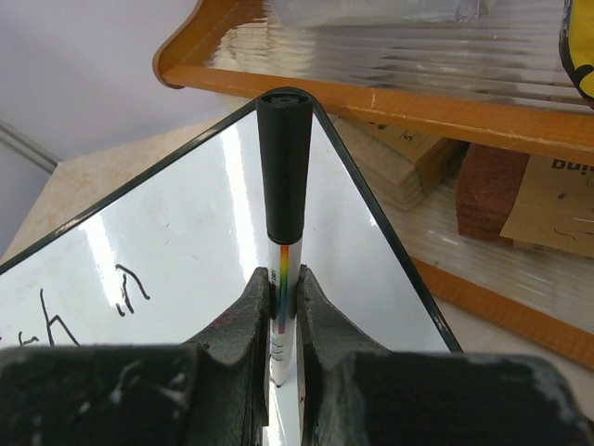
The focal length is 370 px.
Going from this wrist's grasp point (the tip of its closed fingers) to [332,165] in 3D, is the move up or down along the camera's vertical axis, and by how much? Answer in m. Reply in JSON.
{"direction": "up", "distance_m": 0.053}

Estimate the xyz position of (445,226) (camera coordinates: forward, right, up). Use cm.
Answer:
(31.8, 13.0, 0.0)

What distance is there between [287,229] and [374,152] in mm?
228

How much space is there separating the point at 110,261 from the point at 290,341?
0.14 m

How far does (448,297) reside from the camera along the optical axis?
272 millimetres

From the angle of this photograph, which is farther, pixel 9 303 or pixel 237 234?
pixel 9 303

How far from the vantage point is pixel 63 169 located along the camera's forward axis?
72.8 centimetres

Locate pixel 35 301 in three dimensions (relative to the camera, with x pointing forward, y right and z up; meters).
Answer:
(0.241, -0.175, -0.050)

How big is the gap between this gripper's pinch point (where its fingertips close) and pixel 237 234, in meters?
0.07

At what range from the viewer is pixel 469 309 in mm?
265

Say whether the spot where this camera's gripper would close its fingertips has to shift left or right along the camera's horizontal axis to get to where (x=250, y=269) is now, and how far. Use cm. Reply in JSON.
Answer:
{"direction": "left", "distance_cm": 2.3}

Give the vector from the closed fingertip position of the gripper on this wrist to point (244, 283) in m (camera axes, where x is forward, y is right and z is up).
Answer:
(0.057, -0.026, -0.012)

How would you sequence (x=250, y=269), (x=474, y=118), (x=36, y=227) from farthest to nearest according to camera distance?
(x=36, y=227) → (x=250, y=269) → (x=474, y=118)

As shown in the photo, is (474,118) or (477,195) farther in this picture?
(477,195)

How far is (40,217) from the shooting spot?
662mm

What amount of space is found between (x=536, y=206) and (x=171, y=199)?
0.23 metres

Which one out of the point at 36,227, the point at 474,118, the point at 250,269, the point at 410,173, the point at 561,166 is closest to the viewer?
the point at 474,118

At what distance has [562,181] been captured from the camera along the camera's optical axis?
226 millimetres

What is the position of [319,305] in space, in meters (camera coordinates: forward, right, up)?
(0.104, 0.007, -0.023)

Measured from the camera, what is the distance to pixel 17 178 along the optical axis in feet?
2.37

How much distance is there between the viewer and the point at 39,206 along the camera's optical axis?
687 mm

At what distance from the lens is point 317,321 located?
0.09 metres

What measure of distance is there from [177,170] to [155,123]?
457 mm

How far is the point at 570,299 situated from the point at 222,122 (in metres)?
0.27

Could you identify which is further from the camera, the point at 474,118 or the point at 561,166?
the point at 561,166

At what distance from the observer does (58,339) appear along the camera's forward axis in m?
0.24

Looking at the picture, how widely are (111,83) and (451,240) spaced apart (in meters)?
0.55
